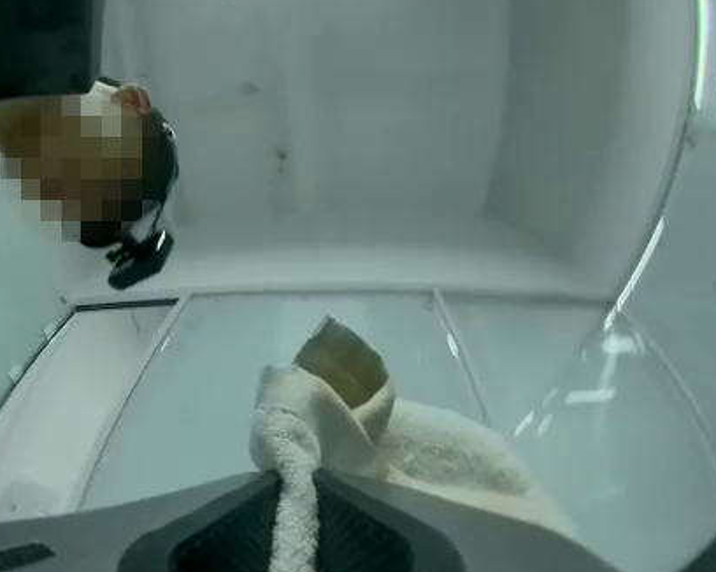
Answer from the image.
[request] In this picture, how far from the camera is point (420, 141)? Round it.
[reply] That's 1.7m.
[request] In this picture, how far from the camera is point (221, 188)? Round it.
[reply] That's 1.7m.
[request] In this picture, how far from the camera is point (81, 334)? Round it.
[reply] That's 0.9m.
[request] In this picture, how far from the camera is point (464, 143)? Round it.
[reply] That's 1.7m.
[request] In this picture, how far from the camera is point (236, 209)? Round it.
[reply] That's 1.8m.
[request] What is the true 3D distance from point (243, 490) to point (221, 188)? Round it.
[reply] About 2.0m, straight-line.
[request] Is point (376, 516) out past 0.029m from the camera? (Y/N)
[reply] Y
